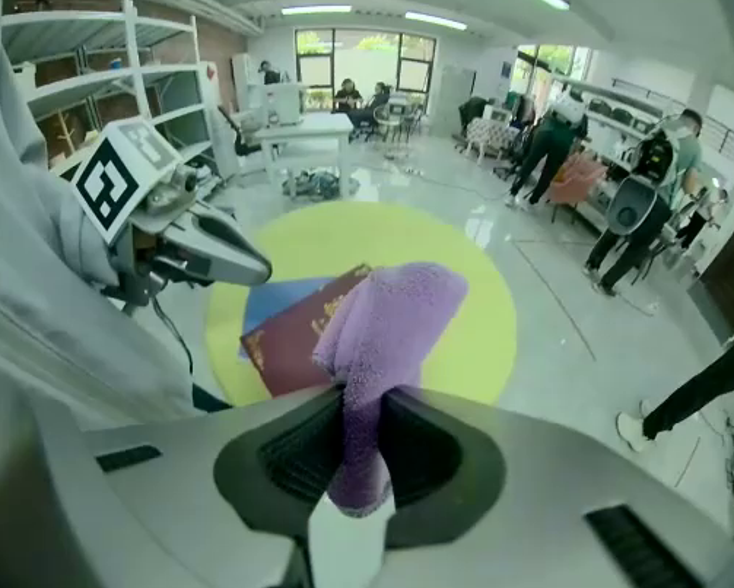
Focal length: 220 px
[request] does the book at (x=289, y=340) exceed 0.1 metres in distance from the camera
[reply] Yep.
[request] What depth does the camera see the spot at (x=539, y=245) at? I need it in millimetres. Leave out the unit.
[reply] 1926
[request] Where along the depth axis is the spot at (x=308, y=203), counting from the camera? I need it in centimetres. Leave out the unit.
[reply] 213.7
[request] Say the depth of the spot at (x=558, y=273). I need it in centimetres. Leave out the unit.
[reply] 167.3
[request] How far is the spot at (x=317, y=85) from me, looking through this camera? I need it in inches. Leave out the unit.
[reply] 151.0
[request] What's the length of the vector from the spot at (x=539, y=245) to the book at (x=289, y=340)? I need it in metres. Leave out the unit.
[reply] 2.578
